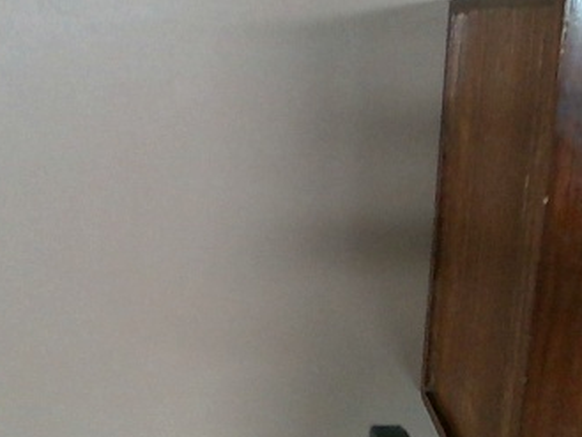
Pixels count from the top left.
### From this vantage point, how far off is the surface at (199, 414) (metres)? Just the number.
0.640

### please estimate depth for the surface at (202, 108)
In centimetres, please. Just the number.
56.8

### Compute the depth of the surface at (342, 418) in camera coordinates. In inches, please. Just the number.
25.5

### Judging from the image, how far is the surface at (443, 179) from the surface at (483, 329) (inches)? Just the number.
5.7

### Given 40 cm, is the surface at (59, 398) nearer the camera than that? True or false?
false

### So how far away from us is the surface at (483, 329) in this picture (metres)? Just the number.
0.476

